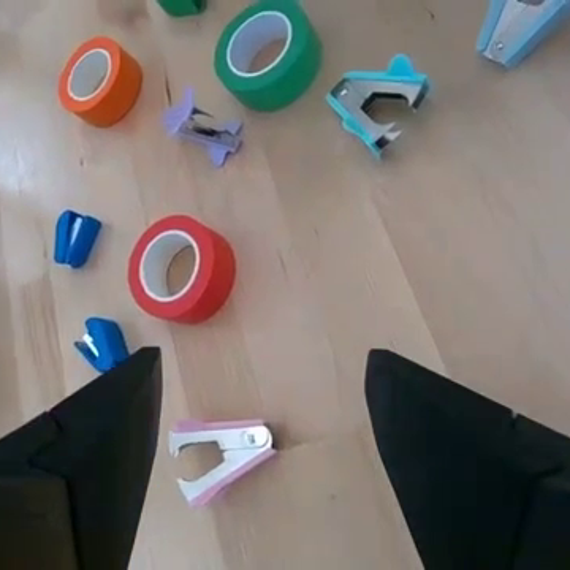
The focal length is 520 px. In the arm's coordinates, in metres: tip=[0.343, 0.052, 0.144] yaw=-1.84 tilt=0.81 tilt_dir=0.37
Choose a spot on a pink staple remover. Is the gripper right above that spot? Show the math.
Pink staple remover: pixel (243, 437)
Where the gripper would land: (426, 398)
Error right in the picture ≈ -0.089 m
Error up in the picture ≈ -0.018 m
Picture right, in the arm's axes = (cos(yaw), sin(yaw)) = (cos(-1.84), sin(-1.84)) = (-0.266, -0.964)
Picture up, in the arm's axes = (-sin(yaw), cos(yaw)) = (0.964, -0.266)
Move = error right * picture right + error up * picture up = -0.089 * (-0.266, -0.964) + (-0.018) * (0.964, -0.266) = (0.006, 0.091) m
Target = tip + move = (0.343, 0.052) + (0.006, 0.091) = (0.349, 0.143) m
Length of the move = sqrt(0.006^2 + 0.091^2) = 0.091 m
Lined up (within 0.02 m)? 0.091 >= 0.02, so no
